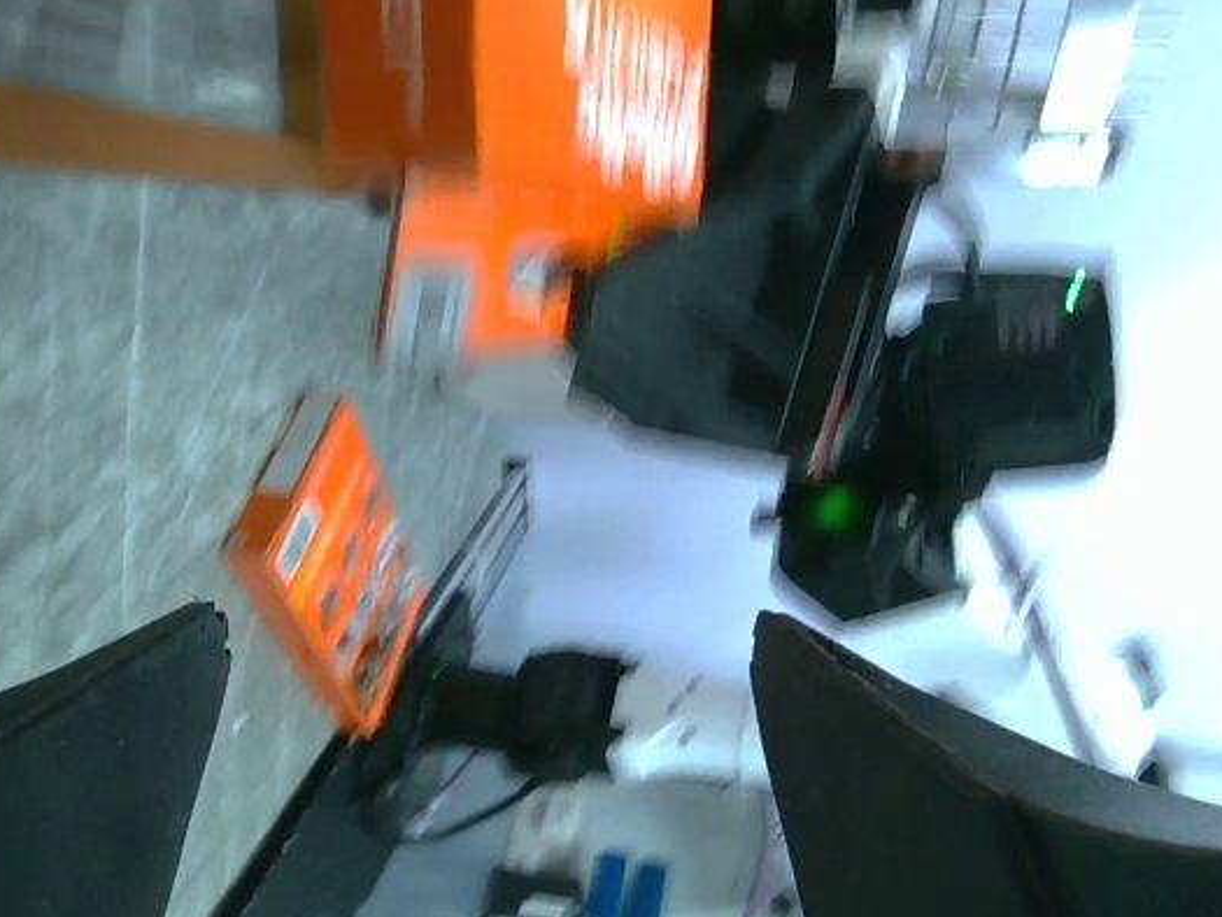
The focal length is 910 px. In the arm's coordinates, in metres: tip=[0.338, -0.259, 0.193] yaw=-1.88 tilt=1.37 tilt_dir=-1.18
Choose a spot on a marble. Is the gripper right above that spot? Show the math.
Marble: at (43, 368)
Going straight down, the gripper lands: left of the picture
Gap right in the picture ~ 0.102 m
Gap up in the picture ~ 0.037 m
Picture right, in the arm's axes = (cos(yaw), sin(yaw)) = (cos(-1.88), sin(-1.88)) = (-0.304, -0.953)
Picture up, in the arm's axes = (-sin(yaw), cos(yaw)) = (0.953, -0.304)
Move = gap right * picture right + gap up * picture up = 0.102 * (-0.304, -0.953) + 0.037 * (0.953, -0.304) = (0.004, -0.108) m
Goal = tip + move = (0.338, -0.259) + (0.004, -0.108) = (0.342, -0.367) m
Length of the move = sqrt(0.004**2 + (-0.108)**2) = 0.108 m
Lined up (within 0.02 m)? 0.108 >= 0.02, so no
